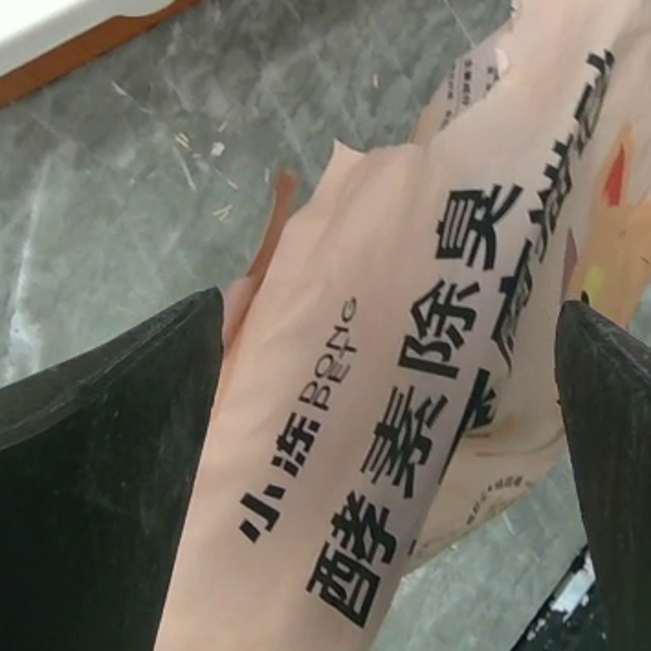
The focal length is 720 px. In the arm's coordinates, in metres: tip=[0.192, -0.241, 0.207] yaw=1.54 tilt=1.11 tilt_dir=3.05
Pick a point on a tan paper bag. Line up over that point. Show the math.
Tan paper bag: at (393, 312)
Where the gripper would land: (378, 327)
Error right in the picture ≈ 0.004 m
Error up in the picture ≈ 0.004 m
Picture right, in the arm's axes = (cos(yaw), sin(yaw)) = (cos(1.54), sin(1.54)) = (0.031, 1.000)
Picture up, in the arm's axes = (-sin(yaw), cos(yaw)) = (-1.000, 0.031)
Move = error right × picture right + error up × picture up = 0.004 × (0.031, 1.000) + 0.004 × (-1.000, 0.031) = (-0.004, 0.004) m
Goal = tip + move = (0.192, -0.241) + (-0.004, 0.004) = (0.188, -0.237) m
Length of the move = √((-0.004)² + 0.004²) = 0.006 m
Lined up before the move (within 0.02 m)? 0.006 < 0.02, so yes
